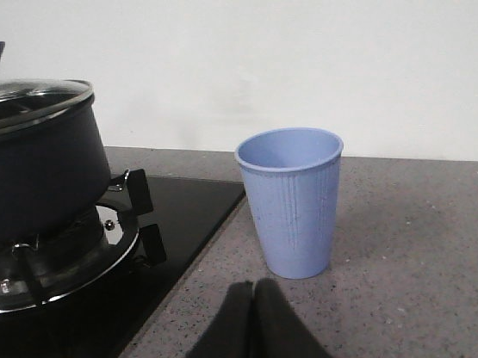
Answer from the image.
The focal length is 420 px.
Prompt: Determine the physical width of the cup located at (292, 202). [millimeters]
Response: About 65 mm across.

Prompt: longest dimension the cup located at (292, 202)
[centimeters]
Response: About 12.3 cm, I think.

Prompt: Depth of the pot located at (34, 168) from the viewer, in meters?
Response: Approximately 0.312 m.

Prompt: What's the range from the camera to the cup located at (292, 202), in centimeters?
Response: It's roughly 29.5 cm from the lens.

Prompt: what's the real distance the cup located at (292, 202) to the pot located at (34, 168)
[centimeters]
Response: About 19.1 cm apart.

